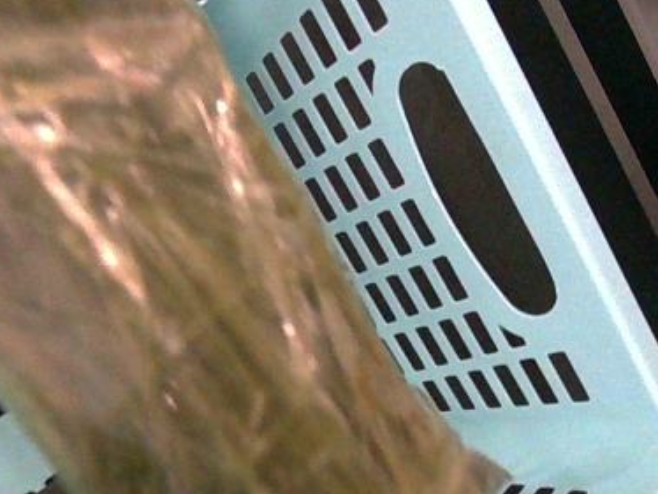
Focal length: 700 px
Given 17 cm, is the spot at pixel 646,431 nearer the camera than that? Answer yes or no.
no
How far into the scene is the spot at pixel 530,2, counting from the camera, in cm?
48.2 cm or so.
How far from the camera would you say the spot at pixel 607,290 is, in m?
It's 0.252 m away.
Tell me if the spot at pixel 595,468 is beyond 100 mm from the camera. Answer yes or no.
yes
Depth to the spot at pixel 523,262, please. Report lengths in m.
That's 0.269 m.
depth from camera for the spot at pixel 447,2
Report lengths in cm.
I'd say 23.9 cm.
